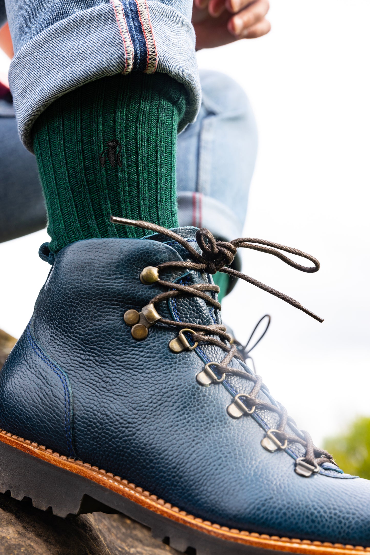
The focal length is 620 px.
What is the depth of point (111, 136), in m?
0.389
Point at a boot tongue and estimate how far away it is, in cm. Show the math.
Pixel: (189, 278)
Opposite edges: (175, 228), (200, 323)
Size in the image = sqrt((200 - 175)^2 + (323 - 228)^2) = 98 px
Physical size: about 6.2 cm
Distance from the camera = focal length * physical size / size in the image = 620 * 6.2 / 98 = 39.2 cm
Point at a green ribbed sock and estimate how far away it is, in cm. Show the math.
Pixel: (110, 156)
Opposite edges: (57, 251), (154, 74)
Size in the image = sqrt((154 - 57)^2 + (251 - 74)^2) = 202 px
Physical size: about 12.8 cm
Distance from the camera = focal length * physical size / size in the image = 620 * 12.8 / 202 = 39.3 cm
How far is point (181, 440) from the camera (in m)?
0.364
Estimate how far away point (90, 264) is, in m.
0.390
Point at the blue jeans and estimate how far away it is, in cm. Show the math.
Pixel: (217, 158)
Opposite edges: (212, 232), (223, 75)
Size in the image = sqrt((223 - 212)^2 + (232 - 75)^2) = 157 px
Physical size: about 16.3 cm
Distance from the camera = focal length * physical size / size in the image = 620 * 16.3 / 157 = 64.4 cm
